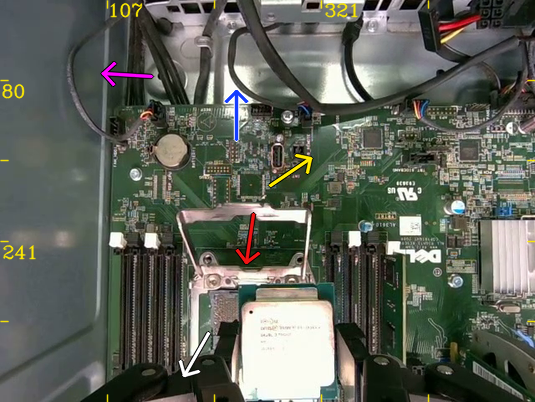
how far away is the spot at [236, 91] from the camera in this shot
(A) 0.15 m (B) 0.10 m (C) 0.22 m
C
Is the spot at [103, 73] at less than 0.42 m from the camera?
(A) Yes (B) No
A
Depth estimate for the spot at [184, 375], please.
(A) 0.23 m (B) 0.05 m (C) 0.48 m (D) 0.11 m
D
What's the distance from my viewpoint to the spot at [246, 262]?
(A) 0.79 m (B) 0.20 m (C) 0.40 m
B
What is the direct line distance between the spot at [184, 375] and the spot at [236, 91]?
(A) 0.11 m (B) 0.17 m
B
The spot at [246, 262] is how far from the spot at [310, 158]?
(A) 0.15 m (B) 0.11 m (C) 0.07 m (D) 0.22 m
C
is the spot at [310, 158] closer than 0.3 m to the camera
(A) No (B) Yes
B
